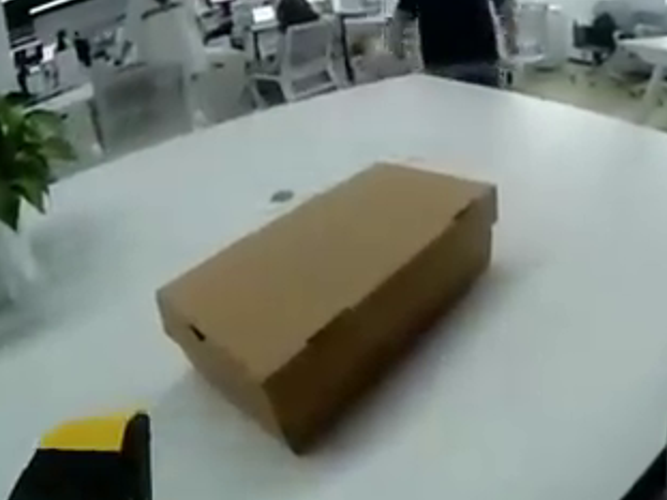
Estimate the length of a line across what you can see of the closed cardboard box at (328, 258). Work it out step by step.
Physical span ≈ 16.5 cm
Opposite edges: (285, 213), (409, 342)
Span in pixels = √((409 − 285)² + (342 − 213)²) = 179 px
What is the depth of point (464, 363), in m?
0.370
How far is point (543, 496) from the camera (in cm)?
25.3
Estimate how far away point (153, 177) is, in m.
0.842
